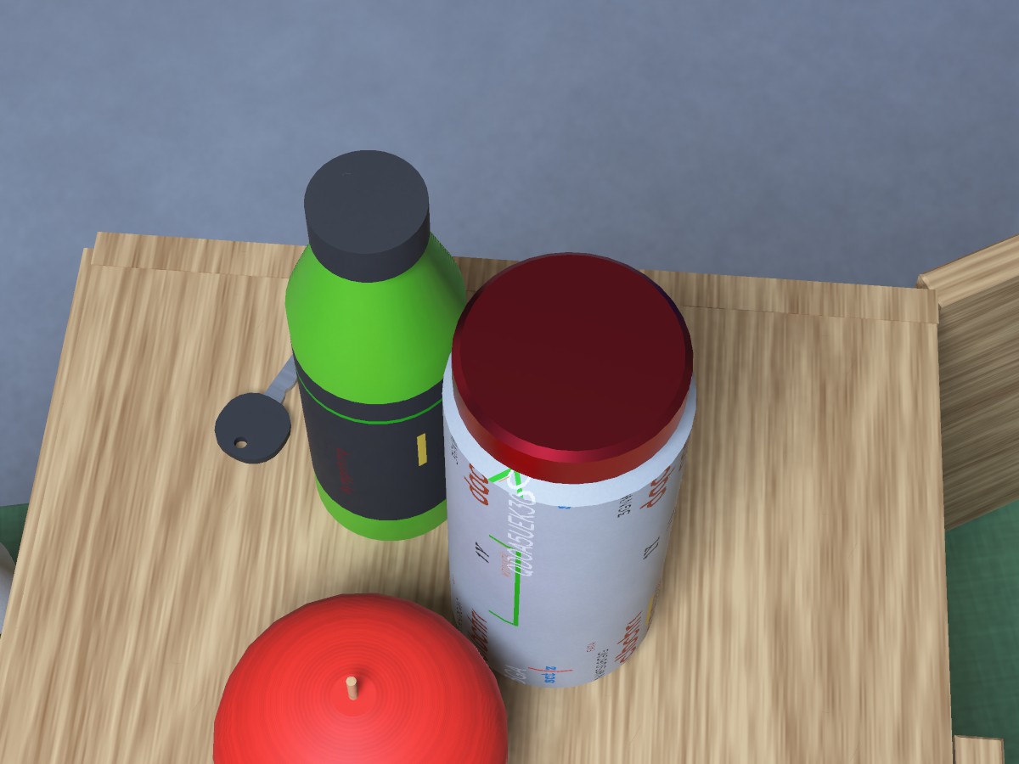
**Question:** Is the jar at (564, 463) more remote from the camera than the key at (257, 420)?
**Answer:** nope

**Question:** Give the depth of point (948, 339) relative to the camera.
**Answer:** 65.2 cm

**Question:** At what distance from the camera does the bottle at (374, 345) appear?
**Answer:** 48.7 cm

